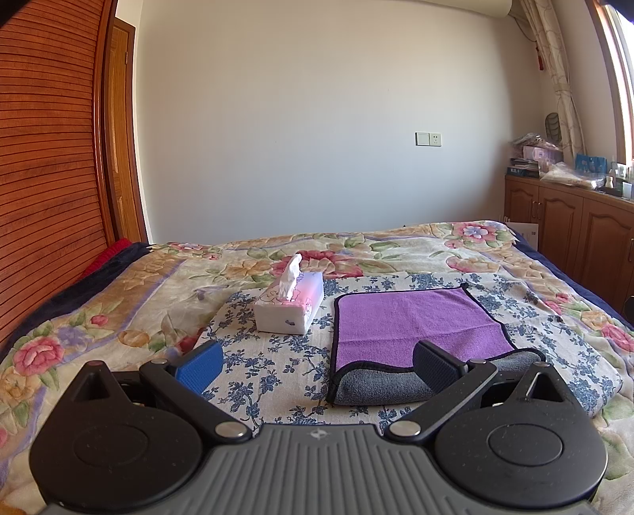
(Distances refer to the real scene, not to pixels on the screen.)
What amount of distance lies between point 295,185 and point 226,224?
1.642 ft

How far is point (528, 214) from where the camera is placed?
4.674 feet

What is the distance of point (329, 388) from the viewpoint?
13.45 inches

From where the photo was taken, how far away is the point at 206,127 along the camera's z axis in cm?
156.1

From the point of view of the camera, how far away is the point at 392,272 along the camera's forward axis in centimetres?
76.9

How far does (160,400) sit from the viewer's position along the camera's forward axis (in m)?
0.074

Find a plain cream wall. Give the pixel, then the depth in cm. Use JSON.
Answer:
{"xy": [317, 139], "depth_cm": 160.2}

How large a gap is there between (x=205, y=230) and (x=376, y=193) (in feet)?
3.634

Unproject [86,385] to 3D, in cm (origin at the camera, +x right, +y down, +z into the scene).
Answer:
(-7.7, 3.7, 7.0)

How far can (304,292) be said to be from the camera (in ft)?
1.635

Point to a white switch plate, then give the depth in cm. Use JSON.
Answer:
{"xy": [425, 139], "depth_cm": 157.7}

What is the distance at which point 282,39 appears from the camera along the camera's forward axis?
4.450 feet

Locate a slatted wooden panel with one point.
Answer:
[44, 166]

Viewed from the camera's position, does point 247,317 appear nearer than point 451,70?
Yes

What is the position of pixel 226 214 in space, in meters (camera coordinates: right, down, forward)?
(-0.589, -0.377, 1.768)

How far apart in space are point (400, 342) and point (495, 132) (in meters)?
1.825

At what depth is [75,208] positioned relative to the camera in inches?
25.32

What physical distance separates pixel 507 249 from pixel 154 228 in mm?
2033

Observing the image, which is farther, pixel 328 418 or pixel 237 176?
pixel 237 176

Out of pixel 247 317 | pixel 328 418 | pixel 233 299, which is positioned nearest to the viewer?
pixel 328 418

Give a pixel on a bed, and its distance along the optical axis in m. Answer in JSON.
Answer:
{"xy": [119, 285], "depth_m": 0.651}
